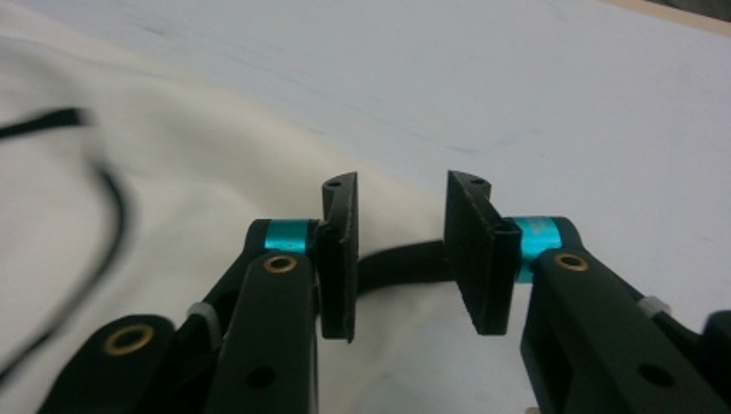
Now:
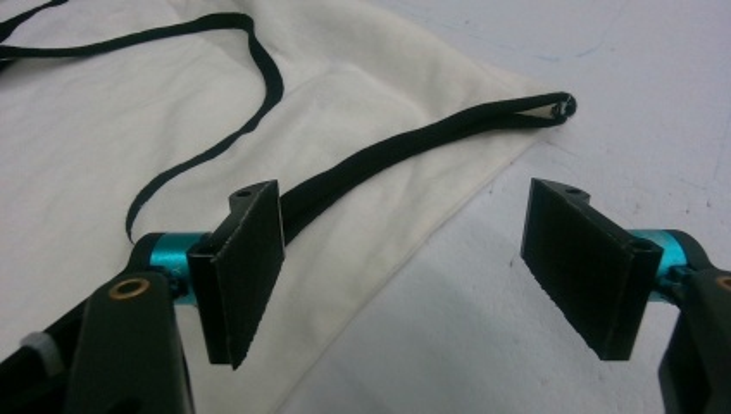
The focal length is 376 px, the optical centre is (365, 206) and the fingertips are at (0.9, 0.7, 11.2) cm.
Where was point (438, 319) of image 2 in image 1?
out of view
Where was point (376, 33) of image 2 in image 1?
[248, 146]
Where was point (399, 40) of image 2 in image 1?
[275, 155]
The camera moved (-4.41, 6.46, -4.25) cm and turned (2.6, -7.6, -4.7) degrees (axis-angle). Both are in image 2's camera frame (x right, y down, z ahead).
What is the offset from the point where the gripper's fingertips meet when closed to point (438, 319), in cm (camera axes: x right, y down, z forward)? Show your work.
Match in image 1: out of view, so can't triangulate
Depth by eye ≈ 12.6 cm
Right of the camera = (x - centre x) × depth / focal length = (438 - 365) × 12.6 / 376 = 2.4 cm
Down from the camera = (y - centre y) × depth / focal length = (319 - 206) × 12.6 / 376 = 3.8 cm
Offset = (right, down, depth) - fingertips = (2.4, 3.8, 12.6) - (0.9, 0.7, 11.2) = (1.5, 3.1, 1.4) cm
Between the fingers? no
